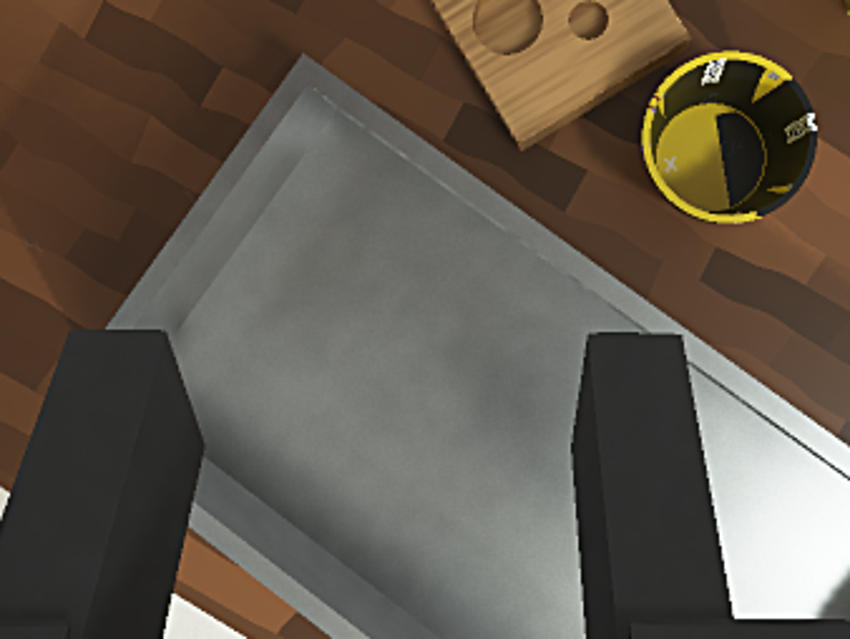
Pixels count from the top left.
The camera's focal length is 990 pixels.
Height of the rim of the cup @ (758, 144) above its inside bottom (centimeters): 3.7 centimeters
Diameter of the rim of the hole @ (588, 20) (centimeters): 1.2 centimeters
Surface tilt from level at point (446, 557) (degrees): 0 degrees
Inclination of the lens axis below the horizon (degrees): 82 degrees
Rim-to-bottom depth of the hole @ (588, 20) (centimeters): 0.7 centimeters
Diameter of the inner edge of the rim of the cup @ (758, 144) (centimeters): 4.4 centimeters
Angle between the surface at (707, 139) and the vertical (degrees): 90 degrees
